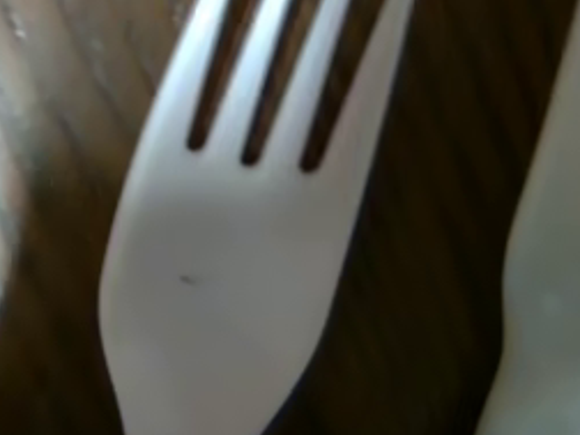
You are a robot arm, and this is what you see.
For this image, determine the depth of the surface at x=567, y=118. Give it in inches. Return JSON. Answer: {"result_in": 3.4}
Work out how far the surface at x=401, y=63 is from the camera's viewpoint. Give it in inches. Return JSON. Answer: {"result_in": 3.3}
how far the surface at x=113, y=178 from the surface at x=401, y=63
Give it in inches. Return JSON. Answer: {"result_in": 1.3}
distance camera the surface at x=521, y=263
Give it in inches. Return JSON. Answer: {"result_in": 3.6}
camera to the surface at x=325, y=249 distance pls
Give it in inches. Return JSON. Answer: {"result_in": 3.5}
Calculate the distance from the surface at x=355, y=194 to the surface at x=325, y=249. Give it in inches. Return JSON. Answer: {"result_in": 0.3}
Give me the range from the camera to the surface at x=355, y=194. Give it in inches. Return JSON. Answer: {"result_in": 3.4}
